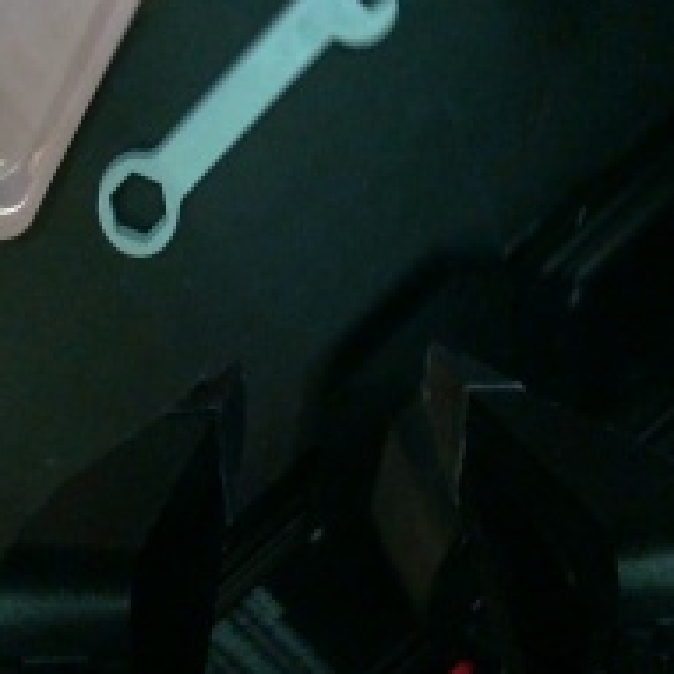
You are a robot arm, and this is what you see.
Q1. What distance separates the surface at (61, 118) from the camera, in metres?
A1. 0.217

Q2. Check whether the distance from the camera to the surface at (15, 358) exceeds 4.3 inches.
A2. Yep

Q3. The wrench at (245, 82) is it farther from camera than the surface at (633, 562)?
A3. Yep

